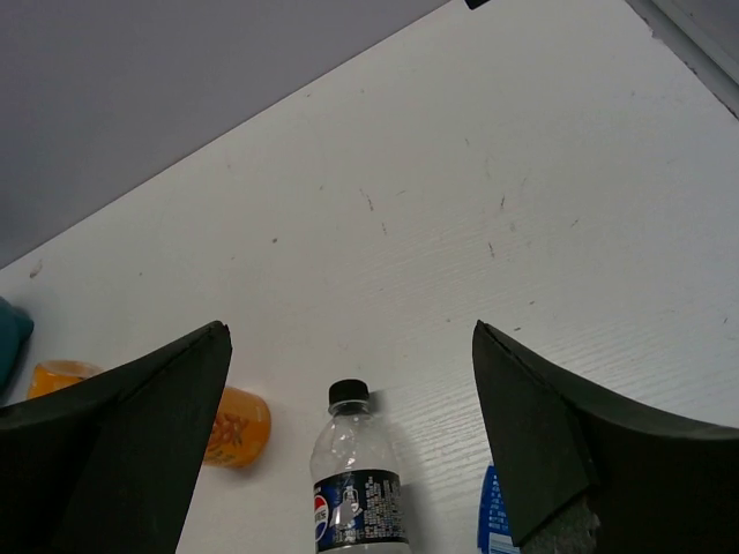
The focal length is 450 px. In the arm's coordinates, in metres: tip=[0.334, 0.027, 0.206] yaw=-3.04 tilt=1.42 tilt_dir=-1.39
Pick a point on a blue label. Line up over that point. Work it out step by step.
Blue label: at (355, 502)
Where the gripper would land: (494, 438)
Offset right in the picture: about -0.075 m
Offset up in the picture: about -0.040 m
Picture right, in the arm's axes = (cos(yaw), sin(yaw)) = (cos(-3.04), sin(-3.04)) = (-0.995, -0.101)
Picture up, in the arm's axes = (-sin(yaw), cos(yaw)) = (0.101, -0.995)
Move = offset right * picture right + offset up * picture up = -0.075 * (-0.995, -0.101) + (-0.040) * (0.101, -0.995) = (0.071, 0.047) m
Target = tip + move = (0.334, 0.027) + (0.071, 0.047) = (0.405, 0.074) m
Length of the move = sqrt(0.071^2 + 0.047^2) = 0.085 m
Lined up before the move (within 0.02 m)? 0.085 >= 0.02, so no
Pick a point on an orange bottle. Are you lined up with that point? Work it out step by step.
Orange bottle: at (243, 426)
Where the gripper would land: (494, 438)
Offset right in the picture: about -0.185 m
Offset up in the picture: about 0.018 m
Picture right, in the arm's axes = (cos(yaw), sin(yaw)) = (cos(-3.04), sin(-3.04)) = (-0.995, -0.101)
Picture up, in the arm's axes = (-sin(yaw), cos(yaw)) = (0.101, -0.995)
Move = offset right * picture right + offset up * picture up = -0.185 * (-0.995, -0.101) + 0.018 * (0.101, -0.995) = (0.186, 0.001) m
Target = tip + move = (0.334, 0.027) + (0.186, 0.001) = (0.520, 0.028) m
Length of the move = sqrt(0.186^2 + 0.001^2) = 0.186 m
Lined up (within 0.02 m)? 0.186 >= 0.02, so no
